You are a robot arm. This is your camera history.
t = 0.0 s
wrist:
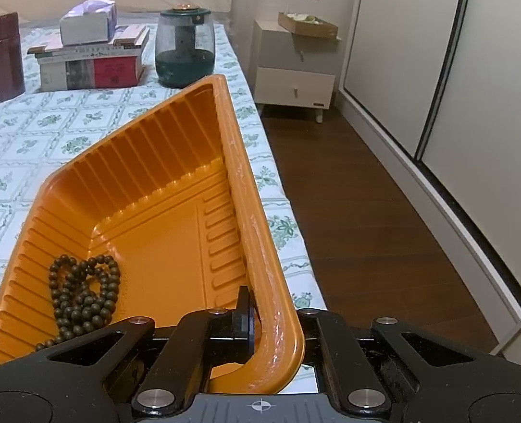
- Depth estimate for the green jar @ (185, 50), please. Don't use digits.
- six hundred thirty-five millimetres
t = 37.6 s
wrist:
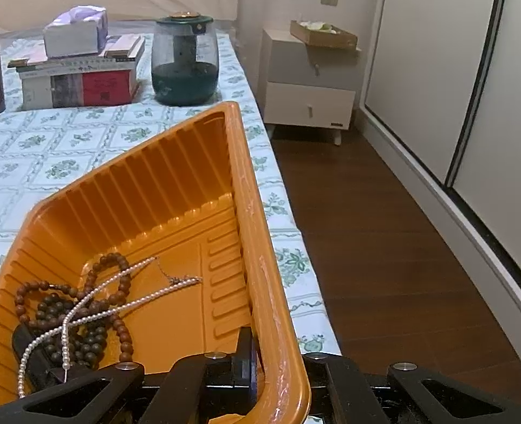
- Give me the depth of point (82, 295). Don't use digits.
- two hundred sixty-four millimetres
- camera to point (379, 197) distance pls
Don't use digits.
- one thousand five hundred nine millimetres
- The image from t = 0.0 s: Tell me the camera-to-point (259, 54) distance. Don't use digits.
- one thousand five hundred seventy-nine millimetres
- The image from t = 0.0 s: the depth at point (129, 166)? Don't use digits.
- three hundred ten millimetres
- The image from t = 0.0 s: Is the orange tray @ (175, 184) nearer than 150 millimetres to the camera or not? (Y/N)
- N
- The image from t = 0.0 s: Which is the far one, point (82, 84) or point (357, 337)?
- point (82, 84)
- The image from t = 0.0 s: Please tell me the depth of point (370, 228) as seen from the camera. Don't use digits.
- one thousand two hundred thirteen millimetres
